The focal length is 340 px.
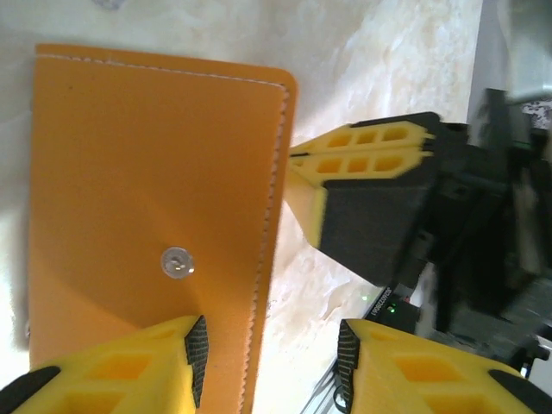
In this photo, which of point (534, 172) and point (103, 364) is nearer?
point (103, 364)

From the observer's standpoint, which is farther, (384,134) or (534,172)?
(384,134)

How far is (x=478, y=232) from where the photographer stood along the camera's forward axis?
11.2 cm

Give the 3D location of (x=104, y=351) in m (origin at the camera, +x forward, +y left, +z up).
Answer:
(0.070, 0.034, -0.029)

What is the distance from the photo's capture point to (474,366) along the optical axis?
6.5 centimetres

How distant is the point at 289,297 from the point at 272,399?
0.299 ft

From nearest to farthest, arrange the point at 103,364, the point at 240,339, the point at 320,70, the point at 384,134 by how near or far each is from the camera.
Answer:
the point at 103,364
the point at 240,339
the point at 384,134
the point at 320,70

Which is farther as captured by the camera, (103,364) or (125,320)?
(125,320)

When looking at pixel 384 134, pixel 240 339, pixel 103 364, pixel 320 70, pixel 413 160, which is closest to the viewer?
pixel 103 364

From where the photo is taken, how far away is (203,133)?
81 millimetres

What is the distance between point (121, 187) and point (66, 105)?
27 mm

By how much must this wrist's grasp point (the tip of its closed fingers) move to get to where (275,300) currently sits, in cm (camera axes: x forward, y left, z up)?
(13.9, -0.3, -2.8)

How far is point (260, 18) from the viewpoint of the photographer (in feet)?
0.522

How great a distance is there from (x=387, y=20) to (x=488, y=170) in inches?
7.42

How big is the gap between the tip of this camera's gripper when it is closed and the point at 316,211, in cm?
5.5

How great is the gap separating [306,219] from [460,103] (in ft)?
1.330

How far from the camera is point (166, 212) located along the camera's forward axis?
0.087m

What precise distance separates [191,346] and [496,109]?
14.2 centimetres

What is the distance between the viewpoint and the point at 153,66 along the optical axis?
0.265 feet

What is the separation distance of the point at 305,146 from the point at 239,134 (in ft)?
0.263

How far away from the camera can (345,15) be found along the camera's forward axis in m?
0.208

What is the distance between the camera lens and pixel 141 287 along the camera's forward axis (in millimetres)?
92

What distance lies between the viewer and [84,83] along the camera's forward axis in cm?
8.7

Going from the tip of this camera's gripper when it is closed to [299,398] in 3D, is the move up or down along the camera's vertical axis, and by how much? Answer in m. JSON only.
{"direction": "down", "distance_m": 0.135}

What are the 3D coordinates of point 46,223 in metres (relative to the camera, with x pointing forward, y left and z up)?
(0.097, 0.065, -0.004)

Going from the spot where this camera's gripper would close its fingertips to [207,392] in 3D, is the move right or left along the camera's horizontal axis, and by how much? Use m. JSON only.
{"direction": "left", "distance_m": 0.019}

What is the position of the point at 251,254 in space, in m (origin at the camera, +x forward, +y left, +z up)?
(0.088, 0.005, -0.012)
